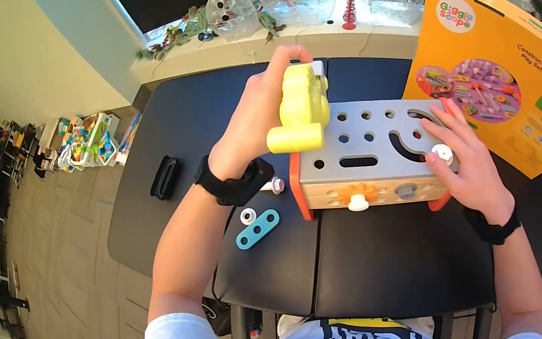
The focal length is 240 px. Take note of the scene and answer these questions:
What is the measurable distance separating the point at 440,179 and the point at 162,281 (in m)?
0.392

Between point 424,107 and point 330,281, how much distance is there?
33.3 cm

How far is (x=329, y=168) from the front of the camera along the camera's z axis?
30.9cm

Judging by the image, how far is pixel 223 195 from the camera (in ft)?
0.895

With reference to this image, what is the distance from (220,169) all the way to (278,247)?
0.825ft

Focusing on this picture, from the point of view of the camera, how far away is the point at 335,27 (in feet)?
3.781

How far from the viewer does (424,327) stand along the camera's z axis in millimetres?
354

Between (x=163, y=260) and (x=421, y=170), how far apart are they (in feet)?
1.183

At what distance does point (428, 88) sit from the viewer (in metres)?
0.390

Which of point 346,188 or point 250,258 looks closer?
point 346,188

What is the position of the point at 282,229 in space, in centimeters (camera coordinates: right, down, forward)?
(2.0, 11.6, 45.6)

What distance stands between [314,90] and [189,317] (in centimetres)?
29.8

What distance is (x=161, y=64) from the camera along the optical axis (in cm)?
152.7

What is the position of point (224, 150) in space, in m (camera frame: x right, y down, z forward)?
(-0.052, -0.021, 0.263)

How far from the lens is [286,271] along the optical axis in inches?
17.26

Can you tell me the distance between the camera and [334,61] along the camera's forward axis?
0.578 m

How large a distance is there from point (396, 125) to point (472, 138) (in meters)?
0.114

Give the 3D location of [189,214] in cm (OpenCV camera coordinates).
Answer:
(-10.0, 5.4, 27.8)

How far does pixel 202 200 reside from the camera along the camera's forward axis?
0.269 metres
